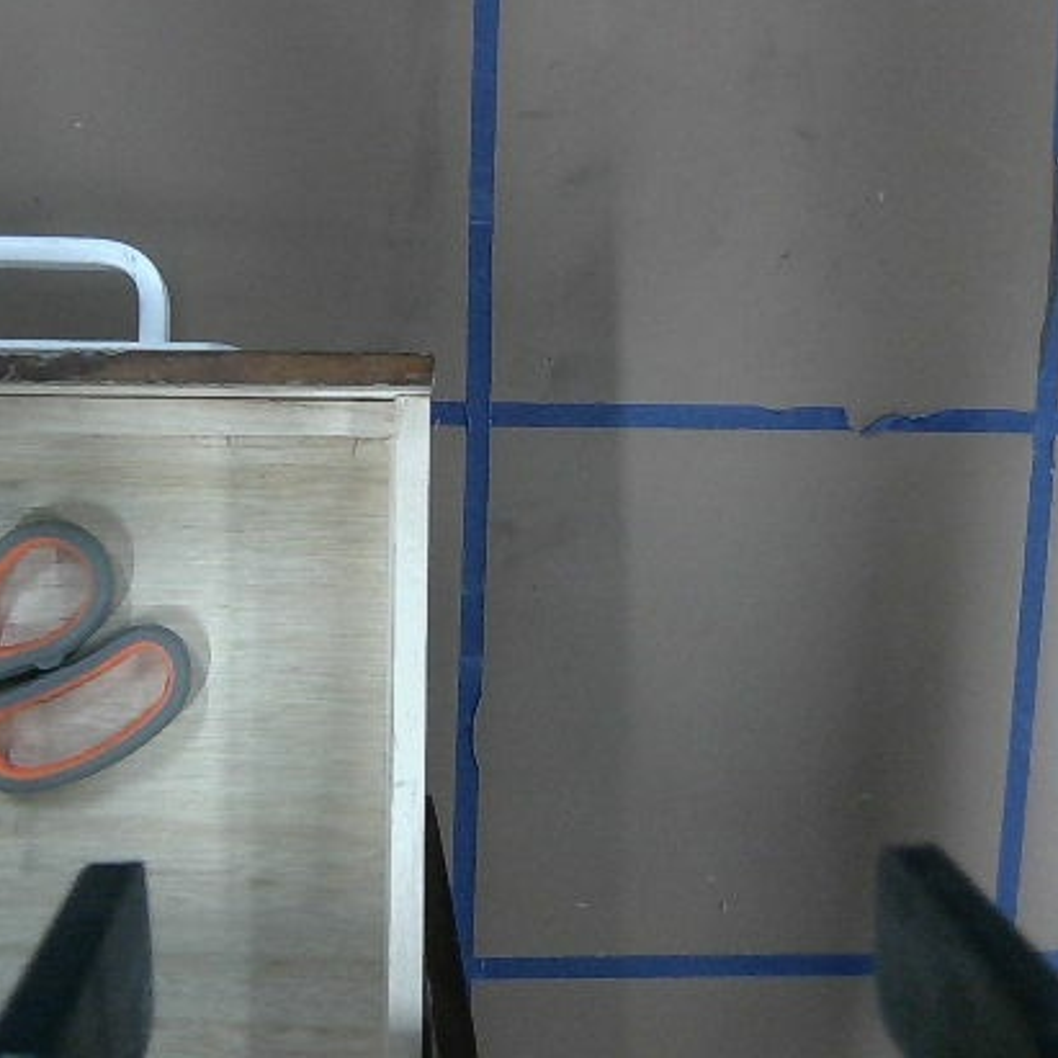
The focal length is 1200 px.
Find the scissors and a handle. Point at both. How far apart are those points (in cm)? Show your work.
Scissors: pixel (11, 698), depth ≈ 36.5 cm
Handle: pixel (127, 691), depth ≈ 37.7 cm
Difference in the image plane ≈ 3.3 cm
Depth difference = 37.7 − 36.5 = 1.2 cm
Straight-line distance = √(difference in the image plane² + depth difference²) = √(3.3² + 1.2²) = 3.5 cm
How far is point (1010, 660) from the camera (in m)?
0.51
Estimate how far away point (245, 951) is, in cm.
38.0
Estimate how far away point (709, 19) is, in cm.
47.3
